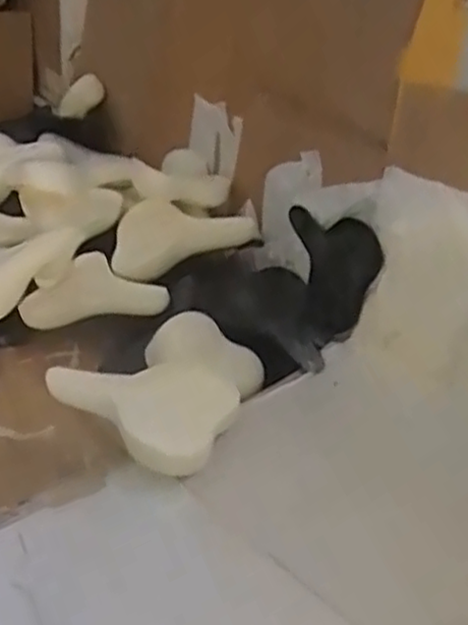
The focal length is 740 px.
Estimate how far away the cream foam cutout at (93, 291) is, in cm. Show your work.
Edges: (17, 310), (166, 289)
Actual size ≈ 26.8 cm
Size in the image = √((166 - 17)² + (310 - 289)²) = 150 px
Depth = focal length × actual size / size in the image = 740 × 26.8 / 150 = 132.2 cm
